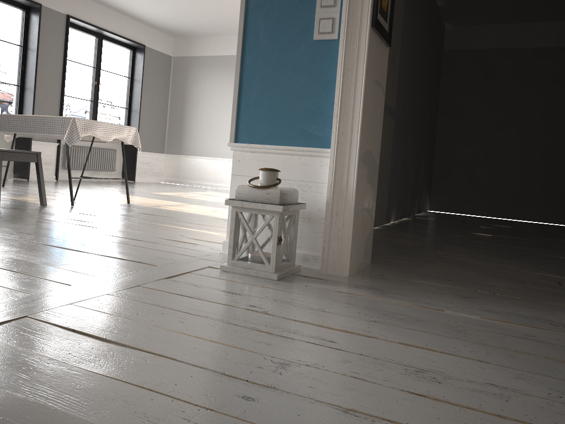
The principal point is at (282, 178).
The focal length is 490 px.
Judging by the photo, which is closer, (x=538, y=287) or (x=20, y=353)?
(x=20, y=353)

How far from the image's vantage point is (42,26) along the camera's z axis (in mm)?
7315

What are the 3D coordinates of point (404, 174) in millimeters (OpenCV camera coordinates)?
(1435, -52, 5733)

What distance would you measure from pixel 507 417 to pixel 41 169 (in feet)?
13.3

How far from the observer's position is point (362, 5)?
7.50ft

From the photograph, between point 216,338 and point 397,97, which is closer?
point 216,338

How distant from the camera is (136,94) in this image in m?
9.36

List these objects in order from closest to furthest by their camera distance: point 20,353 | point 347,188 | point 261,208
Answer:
1. point 20,353
2. point 261,208
3. point 347,188

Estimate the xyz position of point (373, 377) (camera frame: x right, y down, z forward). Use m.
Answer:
(0.22, 0.48, 1.17)

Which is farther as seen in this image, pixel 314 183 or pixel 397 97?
pixel 397 97

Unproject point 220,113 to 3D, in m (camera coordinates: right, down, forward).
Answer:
(-1.21, -1.29, 9.64)

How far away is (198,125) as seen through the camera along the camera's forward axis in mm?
9852

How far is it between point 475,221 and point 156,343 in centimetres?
589

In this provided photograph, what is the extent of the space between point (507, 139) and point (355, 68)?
19.9 feet

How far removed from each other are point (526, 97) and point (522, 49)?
2.45 feet

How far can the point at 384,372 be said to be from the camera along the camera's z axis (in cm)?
120

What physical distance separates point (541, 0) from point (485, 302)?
19.4 ft

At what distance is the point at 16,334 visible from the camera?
1.27m

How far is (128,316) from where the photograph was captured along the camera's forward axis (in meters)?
1.47

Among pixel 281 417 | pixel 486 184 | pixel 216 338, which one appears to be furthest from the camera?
pixel 486 184

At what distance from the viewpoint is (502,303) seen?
6.60 feet

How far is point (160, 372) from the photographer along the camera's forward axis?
1102 millimetres

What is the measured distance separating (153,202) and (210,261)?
3179 millimetres
